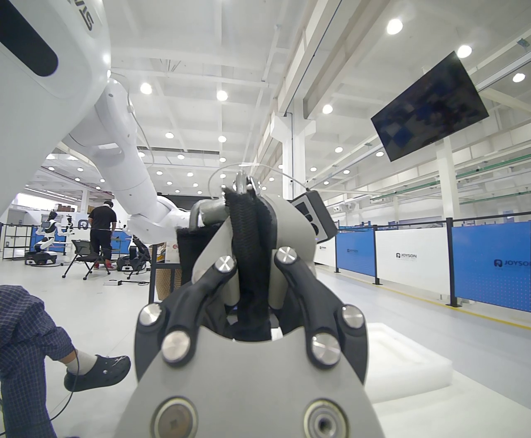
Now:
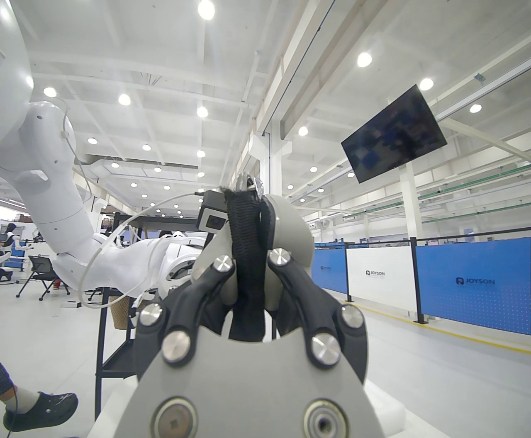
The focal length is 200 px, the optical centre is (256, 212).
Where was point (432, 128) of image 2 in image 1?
[472, 99]
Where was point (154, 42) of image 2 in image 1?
[173, 26]
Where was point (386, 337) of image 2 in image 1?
[416, 319]
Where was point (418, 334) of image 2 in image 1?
[451, 317]
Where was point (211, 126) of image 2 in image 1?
[231, 109]
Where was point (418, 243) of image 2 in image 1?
[454, 224]
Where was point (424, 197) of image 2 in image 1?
[461, 176]
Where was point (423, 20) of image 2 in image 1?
out of view
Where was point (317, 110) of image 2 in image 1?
[343, 85]
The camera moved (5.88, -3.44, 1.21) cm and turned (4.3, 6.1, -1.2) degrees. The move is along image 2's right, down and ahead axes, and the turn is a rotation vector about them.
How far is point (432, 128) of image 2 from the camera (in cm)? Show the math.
In image 1: (472, 99)
Lens distortion: too large to triangulate
Depth ≈ 232.9 cm
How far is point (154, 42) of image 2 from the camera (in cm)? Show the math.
In image 1: (173, 26)
Lens distortion: too large to triangulate
Depth ≈ 308.7 cm
